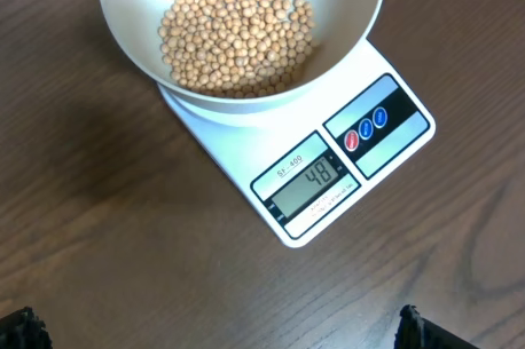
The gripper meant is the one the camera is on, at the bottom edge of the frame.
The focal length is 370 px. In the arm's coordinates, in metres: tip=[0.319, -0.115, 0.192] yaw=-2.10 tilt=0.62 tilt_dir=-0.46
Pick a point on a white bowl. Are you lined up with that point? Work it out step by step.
White bowl: at (124, 17)
Going straight down, the gripper lands at: (233, 288)
Offset right in the picture ≈ -0.070 m
Offset up in the picture ≈ 0.173 m
Picture right, in the arm's axes = (cos(yaw), sin(yaw)) = (cos(-2.10), sin(-2.10)) = (-0.505, -0.863)
Picture up, in the arm's axes = (-sin(yaw), cos(yaw)) = (0.863, -0.505)
Move = offset right × picture right + offset up × picture up = -0.070 × (-0.505, -0.863) + 0.173 × (0.863, -0.505) = (0.185, -0.027) m
Target = tip + move = (0.319, -0.115) + (0.185, -0.027) = (0.504, -0.142) m
Distance to move = √(0.185² + (-0.027)²) = 0.187 m
Lined up (within 0.02 m)? 0.187 ≥ 0.02, so no
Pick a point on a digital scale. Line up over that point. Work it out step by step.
Digital scale: at (305, 153)
Going straight down, the gripper lands at: (233, 288)
Offset right in the picture ≈ 0.054 m
Offset up in the picture ≈ 0.103 m
Picture right, in the arm's axes = (cos(yaw), sin(yaw)) = (cos(-2.10), sin(-2.10)) = (-0.505, -0.863)
Picture up, in the arm's axes = (-sin(yaw), cos(yaw)) = (0.863, -0.505)
Move = offset right × picture right + offset up × picture up = 0.054 × (-0.505, -0.863) + 0.103 × (0.863, -0.505) = (0.062, -0.099) m
Target = tip + move = (0.319, -0.115) + (0.062, -0.099) = (0.381, -0.214) m
Distance to move = √(0.062² + (-0.099)²) = 0.117 m
Lined up already (within 0.02 m)? 0.117 ≥ 0.02, so no
